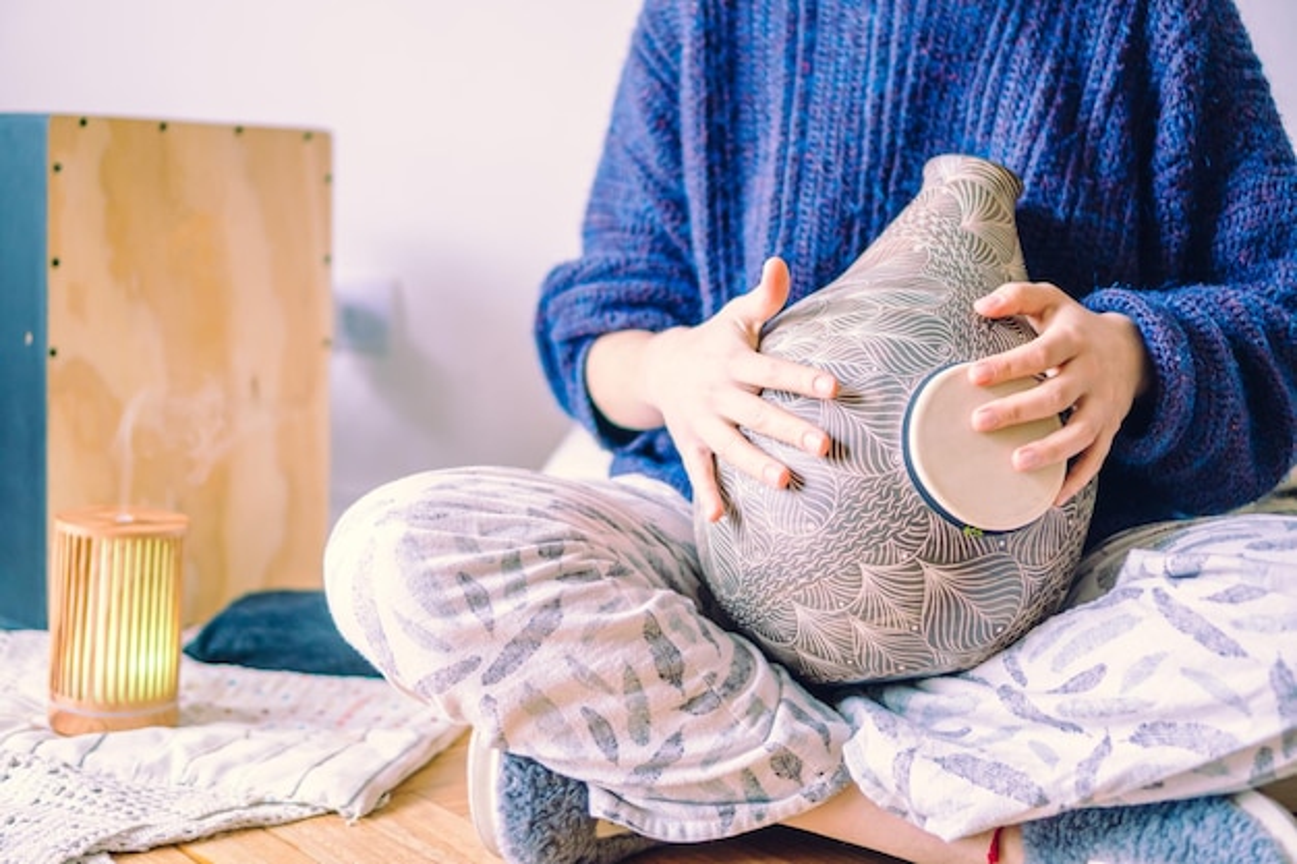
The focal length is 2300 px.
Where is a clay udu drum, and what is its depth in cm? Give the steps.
Pixel: (900, 463)
Edges: (858, 678), (962, 156)
Span in pixels = √((962 − 858)² + (678 − 156)²) = 532 px
Actual span ≈ 34.3 cm
Depth = focal length × actual span / span in pixels = 2300 × 34.3 / 532 = 148.3 cm
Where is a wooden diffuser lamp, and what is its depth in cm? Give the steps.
Pixel: (114, 620)
Edges: (108, 730), (123, 508)
Span in pixels = √((123 − 108)² + (730 − 508)²) = 223 px
Actual span ≈ 17.3 cm
Depth = focal length × actual span / span in pixels = 2300 × 17.3 / 223 = 178.4 cm
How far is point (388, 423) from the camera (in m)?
2.610
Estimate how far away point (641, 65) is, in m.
1.856
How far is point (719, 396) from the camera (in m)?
1.520
